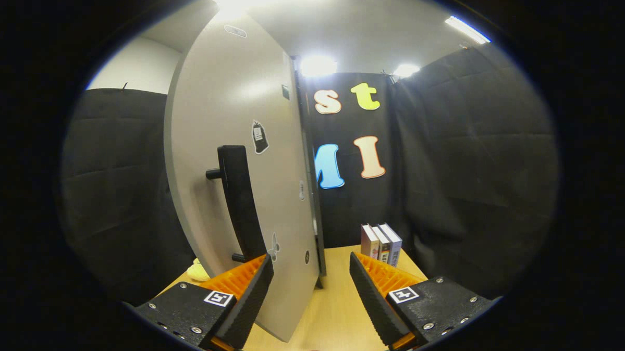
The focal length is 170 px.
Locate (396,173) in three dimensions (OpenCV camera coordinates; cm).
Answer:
(54.4, -2.3, 101.7)

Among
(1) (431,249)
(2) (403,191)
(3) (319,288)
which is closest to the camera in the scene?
(3) (319,288)

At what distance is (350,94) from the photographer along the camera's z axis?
3.456 ft

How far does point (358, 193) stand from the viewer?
3.353ft

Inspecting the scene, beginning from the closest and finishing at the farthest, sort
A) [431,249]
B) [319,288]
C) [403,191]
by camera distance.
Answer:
1. [319,288]
2. [431,249]
3. [403,191]

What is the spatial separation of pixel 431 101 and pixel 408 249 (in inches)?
43.26

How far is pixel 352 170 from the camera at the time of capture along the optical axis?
1.030 meters

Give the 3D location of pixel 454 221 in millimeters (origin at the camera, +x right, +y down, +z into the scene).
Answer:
(755, 262, 637)

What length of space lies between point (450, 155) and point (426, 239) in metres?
0.586

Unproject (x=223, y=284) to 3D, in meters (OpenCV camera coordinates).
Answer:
(-0.059, 0.081, 0.079)

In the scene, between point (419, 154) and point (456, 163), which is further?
point (419, 154)

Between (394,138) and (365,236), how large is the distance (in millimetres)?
780

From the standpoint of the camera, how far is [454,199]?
656 mm

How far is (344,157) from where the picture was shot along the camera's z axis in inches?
40.80

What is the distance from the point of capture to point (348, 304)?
409 millimetres

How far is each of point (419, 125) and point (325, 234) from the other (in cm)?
99.3

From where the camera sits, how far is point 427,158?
838 millimetres

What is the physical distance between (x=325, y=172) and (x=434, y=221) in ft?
2.465

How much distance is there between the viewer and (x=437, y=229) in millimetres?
737

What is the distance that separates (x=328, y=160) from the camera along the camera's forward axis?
1.040 m

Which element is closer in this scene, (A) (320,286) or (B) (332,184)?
(A) (320,286)

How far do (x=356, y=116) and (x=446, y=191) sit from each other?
0.766m
